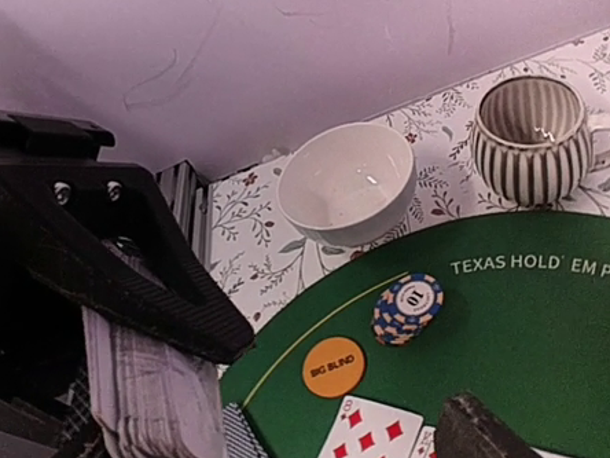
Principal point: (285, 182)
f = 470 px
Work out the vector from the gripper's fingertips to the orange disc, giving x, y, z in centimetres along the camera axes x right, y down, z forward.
3.4, 8.7, 23.4
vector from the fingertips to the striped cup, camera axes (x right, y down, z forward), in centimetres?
19.0, -7.0, 20.0
